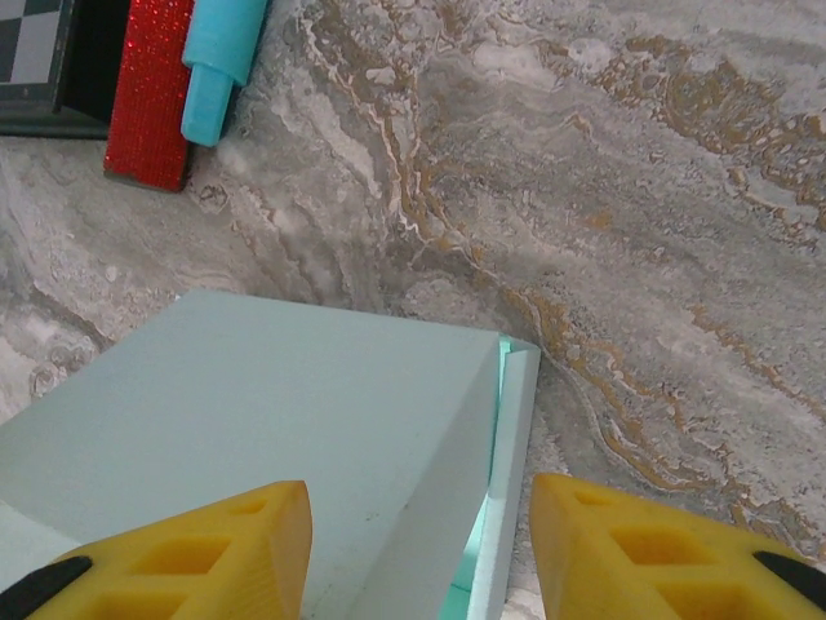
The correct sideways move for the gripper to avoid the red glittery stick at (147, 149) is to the right.
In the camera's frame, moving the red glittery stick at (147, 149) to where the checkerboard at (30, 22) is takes 8.8 centimeters left, 8.6 centimeters up and 3.6 centimeters forward.
